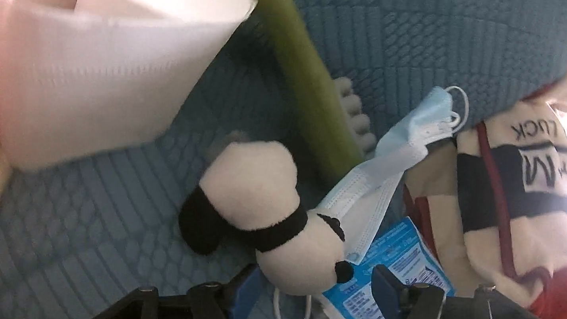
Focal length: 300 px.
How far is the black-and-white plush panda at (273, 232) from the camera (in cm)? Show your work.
Actual size ≈ 10.3 cm
Opposite edges: (207, 167), (330, 288)
Apparent size = √((330 − 207)² + (288 − 167)²) = 173 px
Distance from the camera = focal length × actual size / apparent size = 300 × 10.3 / 173 = 17.9 cm
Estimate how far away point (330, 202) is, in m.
0.224
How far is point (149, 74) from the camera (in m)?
0.108
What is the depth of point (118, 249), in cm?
14.0
